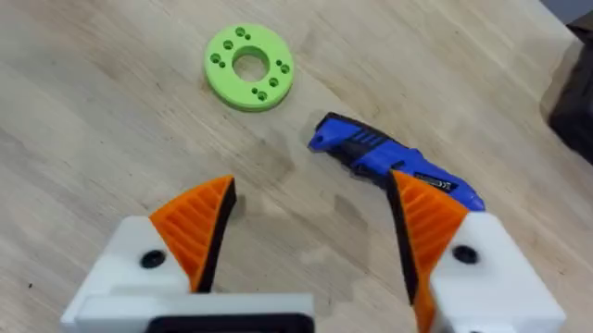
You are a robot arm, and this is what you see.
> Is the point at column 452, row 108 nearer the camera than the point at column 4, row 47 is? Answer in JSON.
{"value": false}
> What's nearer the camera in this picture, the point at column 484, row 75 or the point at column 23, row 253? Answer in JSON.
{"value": "point at column 23, row 253"}
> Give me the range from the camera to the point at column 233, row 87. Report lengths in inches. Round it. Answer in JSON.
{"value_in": 13}
